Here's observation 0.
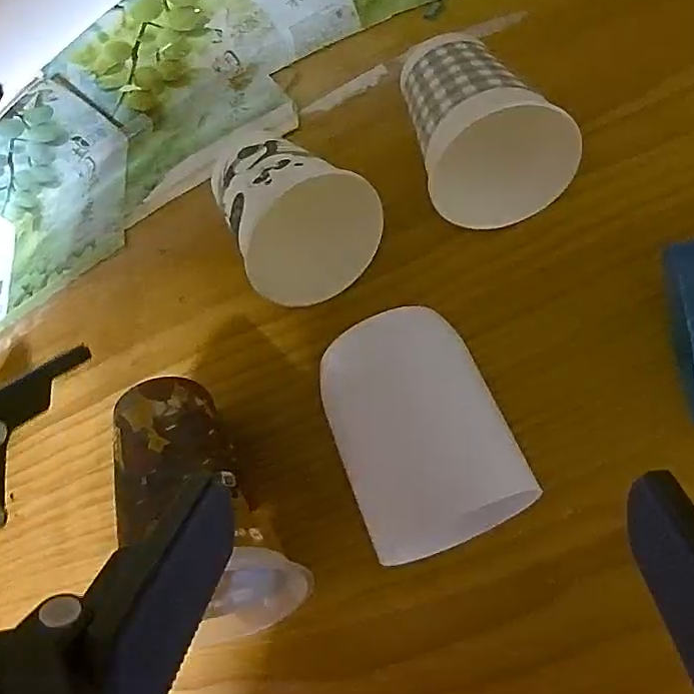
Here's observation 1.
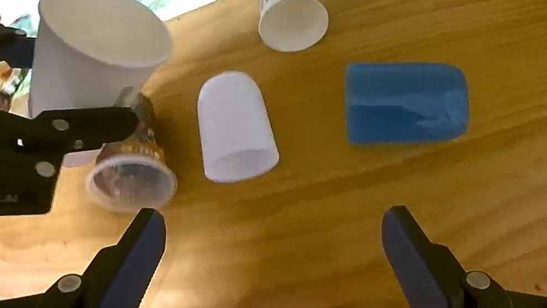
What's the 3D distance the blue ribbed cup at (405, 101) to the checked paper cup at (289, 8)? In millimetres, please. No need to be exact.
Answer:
154 mm
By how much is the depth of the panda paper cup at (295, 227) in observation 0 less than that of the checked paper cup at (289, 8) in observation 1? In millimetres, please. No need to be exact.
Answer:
52 mm
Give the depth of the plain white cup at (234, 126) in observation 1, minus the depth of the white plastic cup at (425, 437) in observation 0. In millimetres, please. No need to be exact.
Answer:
70 mm
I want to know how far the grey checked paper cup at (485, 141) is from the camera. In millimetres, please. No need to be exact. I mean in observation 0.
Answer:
256 mm
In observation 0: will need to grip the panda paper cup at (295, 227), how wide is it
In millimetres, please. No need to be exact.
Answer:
69 mm
